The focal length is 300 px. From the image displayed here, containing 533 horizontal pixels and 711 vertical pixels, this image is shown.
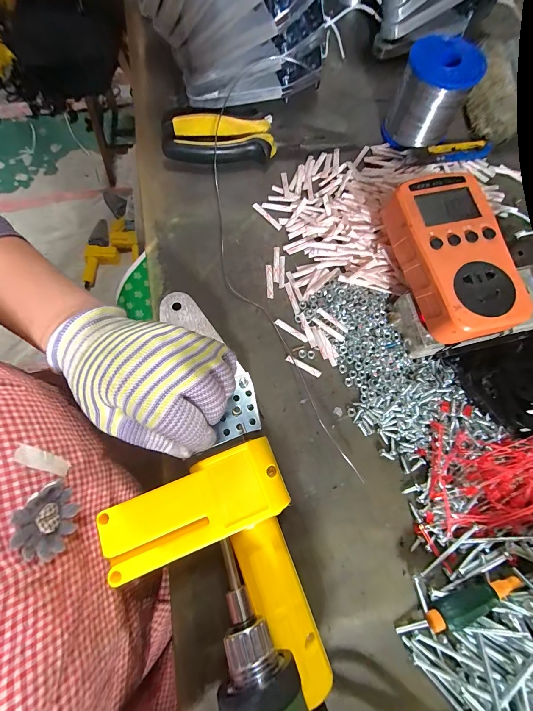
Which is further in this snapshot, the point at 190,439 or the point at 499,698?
the point at 499,698

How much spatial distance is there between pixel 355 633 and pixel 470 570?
0.310ft

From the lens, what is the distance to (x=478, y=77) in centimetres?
24.7

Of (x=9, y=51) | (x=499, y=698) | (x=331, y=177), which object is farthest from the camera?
(x=9, y=51)

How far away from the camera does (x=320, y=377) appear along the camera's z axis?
0.256m

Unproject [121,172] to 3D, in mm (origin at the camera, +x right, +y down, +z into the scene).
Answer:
(-551, -695, 1132)

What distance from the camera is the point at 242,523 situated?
0.596 ft

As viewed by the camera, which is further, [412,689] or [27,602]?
[412,689]

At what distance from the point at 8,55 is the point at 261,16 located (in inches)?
60.37

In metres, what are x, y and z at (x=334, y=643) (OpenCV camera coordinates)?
(0.048, 0.204, 0.211)

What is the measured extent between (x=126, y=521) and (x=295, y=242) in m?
0.257

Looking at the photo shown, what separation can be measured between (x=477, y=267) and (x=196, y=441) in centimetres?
22.4

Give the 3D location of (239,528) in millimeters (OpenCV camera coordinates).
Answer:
(-17, 105, 181)

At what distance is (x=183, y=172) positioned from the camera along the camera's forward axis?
297 millimetres

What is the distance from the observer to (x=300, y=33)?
264mm

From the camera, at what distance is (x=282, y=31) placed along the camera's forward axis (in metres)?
0.259

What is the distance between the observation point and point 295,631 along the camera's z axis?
173 mm

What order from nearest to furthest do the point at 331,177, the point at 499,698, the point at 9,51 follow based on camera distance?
the point at 499,698 → the point at 331,177 → the point at 9,51

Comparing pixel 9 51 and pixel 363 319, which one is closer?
pixel 363 319

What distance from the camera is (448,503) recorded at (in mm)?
229

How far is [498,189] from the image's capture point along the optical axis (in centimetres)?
30.2

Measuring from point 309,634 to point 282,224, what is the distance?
12.28 inches

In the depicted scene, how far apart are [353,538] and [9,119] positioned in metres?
1.826
